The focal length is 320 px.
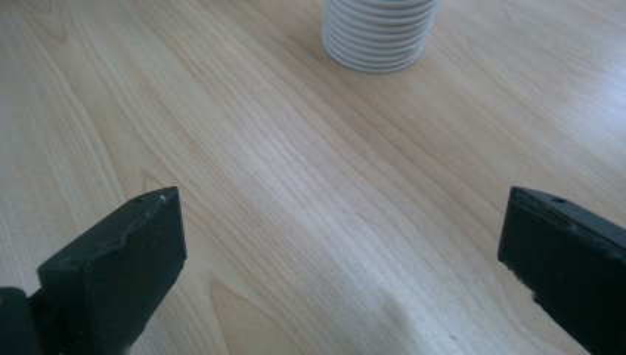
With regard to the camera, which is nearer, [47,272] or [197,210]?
[47,272]

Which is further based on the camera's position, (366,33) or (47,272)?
(366,33)

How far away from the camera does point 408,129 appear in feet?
0.63

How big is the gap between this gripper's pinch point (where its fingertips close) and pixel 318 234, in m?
0.05

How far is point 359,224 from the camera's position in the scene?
0.16 m

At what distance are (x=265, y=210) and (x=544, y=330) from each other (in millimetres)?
137

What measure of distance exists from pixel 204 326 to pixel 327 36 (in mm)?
187

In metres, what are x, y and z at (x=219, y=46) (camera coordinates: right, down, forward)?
(-0.066, -0.092, 0.226)

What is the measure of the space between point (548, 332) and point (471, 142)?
0.10 meters

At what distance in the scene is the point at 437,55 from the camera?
226 millimetres

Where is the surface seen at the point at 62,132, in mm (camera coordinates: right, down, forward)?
(-146, -26, 186)

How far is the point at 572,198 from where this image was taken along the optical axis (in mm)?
171

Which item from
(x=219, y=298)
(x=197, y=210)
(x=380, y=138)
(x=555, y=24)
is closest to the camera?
(x=219, y=298)

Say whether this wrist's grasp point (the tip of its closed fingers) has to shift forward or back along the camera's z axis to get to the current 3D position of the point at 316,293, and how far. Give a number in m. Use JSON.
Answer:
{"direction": "forward", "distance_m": 0.032}

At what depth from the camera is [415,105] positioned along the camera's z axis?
20.2cm

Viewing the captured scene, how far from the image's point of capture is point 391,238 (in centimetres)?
15.8

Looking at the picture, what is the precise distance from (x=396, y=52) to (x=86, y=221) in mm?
199

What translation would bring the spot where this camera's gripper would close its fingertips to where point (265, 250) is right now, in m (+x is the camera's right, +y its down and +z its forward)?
(-0.031, 0.029, 0.041)

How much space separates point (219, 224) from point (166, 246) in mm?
83

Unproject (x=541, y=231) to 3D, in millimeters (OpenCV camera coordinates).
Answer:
(53, 13, 74)

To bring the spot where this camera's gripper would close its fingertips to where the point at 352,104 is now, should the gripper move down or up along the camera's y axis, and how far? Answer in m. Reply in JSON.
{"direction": "up", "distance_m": 0.052}

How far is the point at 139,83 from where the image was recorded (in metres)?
0.21

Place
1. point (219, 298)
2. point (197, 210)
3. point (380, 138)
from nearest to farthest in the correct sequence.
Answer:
point (219, 298) → point (197, 210) → point (380, 138)

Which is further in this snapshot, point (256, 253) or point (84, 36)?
point (84, 36)

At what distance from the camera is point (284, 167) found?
17.7 centimetres

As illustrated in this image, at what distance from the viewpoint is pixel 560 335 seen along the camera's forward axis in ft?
0.45

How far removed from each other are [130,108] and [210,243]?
0.10 metres
